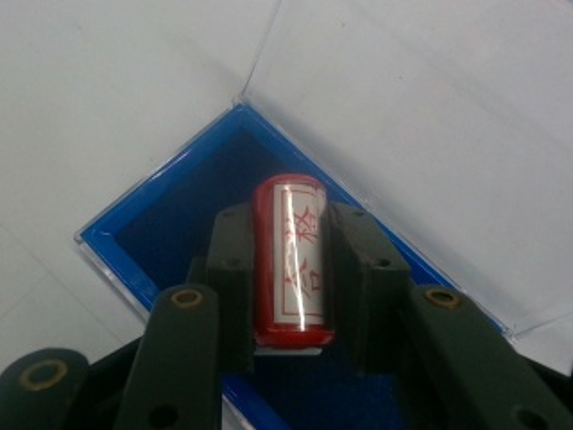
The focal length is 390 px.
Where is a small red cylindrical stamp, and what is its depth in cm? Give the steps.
Position in the image: (290, 296)
Edges: (291, 174), (293, 348)
Span in pixels = sqrt((293 - 291)^2 + (348 - 174)^2) = 174 px
True span: about 4.2 cm
Depth = focal length * true span / span in pixels = 390 * 4.2 / 174 = 9.4 cm
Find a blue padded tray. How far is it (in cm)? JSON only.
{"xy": [144, 239], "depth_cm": 13.9}
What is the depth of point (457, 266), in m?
0.160
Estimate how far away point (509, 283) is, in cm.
15.9
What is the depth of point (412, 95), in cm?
18.4
